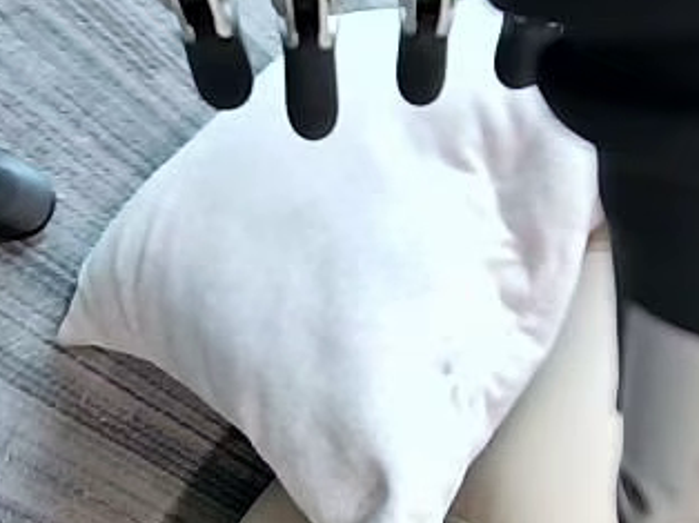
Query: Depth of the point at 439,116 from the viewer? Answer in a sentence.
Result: The point at 439,116 appears at a camera distance of 0.369 meters.
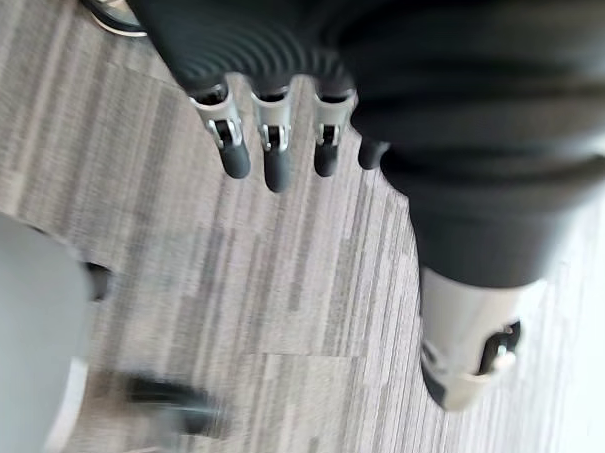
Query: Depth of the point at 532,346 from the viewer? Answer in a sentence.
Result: The point at 532,346 appears at a camera distance of 1.069 meters.
